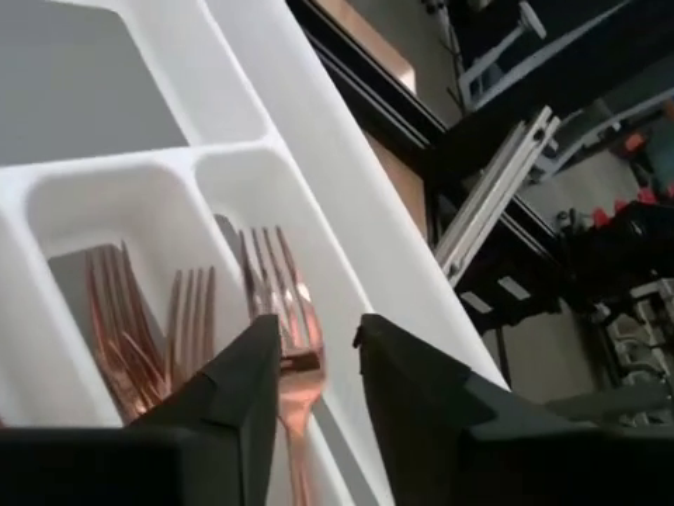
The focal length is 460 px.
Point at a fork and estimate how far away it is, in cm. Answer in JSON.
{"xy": [145, 374], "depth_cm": 14.7}
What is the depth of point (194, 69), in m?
0.23
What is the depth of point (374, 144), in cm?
36.1
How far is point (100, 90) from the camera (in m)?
0.20
